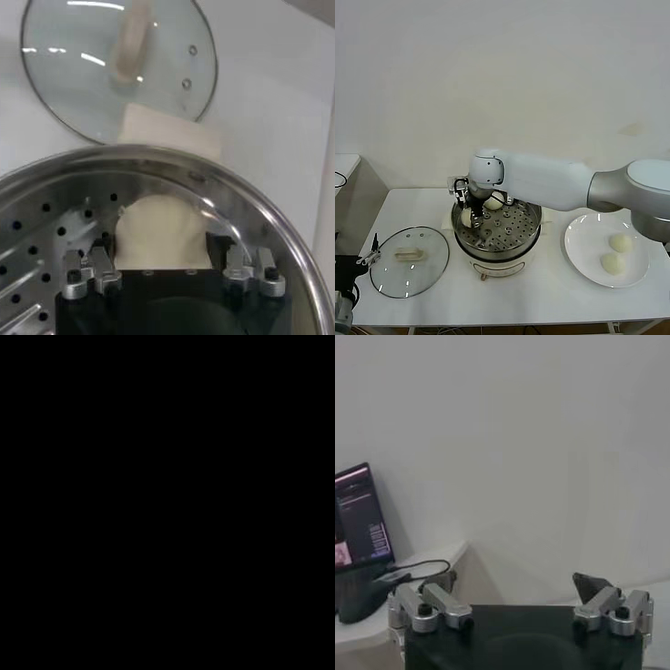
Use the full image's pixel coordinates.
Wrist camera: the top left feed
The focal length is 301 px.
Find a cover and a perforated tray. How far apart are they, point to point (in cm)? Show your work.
Cover: at (120, 60), depth ≈ 38.9 cm
Perforated tray: at (11, 264), depth ≈ 22.5 cm
Difference across the image ≈ 22.5 cm
Depth difference = 38.9 - 22.5 = 16.4 cm
Distance = √(difference across the image² + depth difference²) = √(22.5² + 16.4²) = 27.8 cm
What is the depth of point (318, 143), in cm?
51.2
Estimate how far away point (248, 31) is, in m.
0.507
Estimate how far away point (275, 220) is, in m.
0.242
